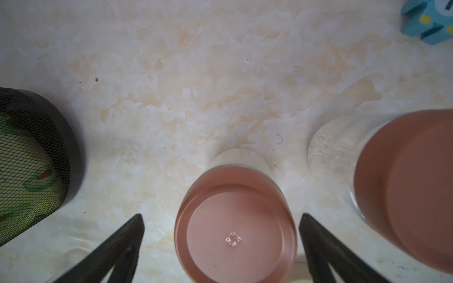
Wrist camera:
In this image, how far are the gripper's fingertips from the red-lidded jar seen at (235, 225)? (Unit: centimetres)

I estimate 0.9 centimetres.

